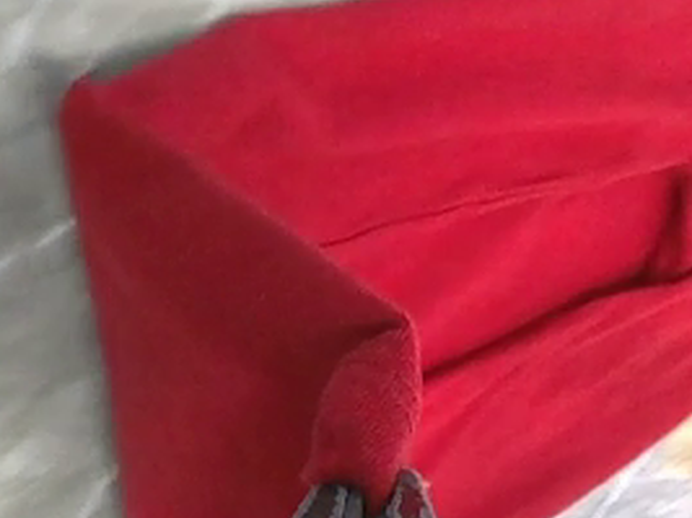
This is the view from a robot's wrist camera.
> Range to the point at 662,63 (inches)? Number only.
14.2
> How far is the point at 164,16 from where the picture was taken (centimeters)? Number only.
24.9
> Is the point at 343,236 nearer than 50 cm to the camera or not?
yes
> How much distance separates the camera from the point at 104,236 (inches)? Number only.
8.9
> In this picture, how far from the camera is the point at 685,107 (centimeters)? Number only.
37.6
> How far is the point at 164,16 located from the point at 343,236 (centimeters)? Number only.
8.6
